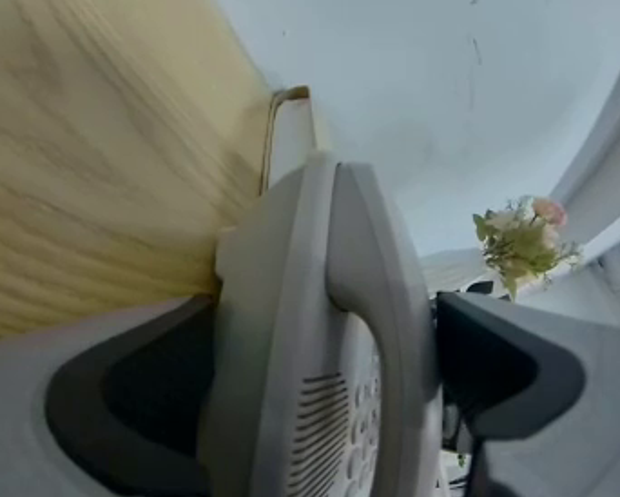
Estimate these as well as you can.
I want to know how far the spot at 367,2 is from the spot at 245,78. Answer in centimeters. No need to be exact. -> 14 centimeters
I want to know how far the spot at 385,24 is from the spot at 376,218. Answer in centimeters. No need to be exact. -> 25 centimeters
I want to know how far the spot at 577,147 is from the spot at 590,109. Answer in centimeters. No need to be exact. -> 13 centimeters
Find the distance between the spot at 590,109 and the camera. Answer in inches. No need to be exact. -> 12 inches
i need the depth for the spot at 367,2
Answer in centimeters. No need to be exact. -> 19 centimeters
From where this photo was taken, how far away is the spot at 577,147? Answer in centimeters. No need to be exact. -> 42 centimeters
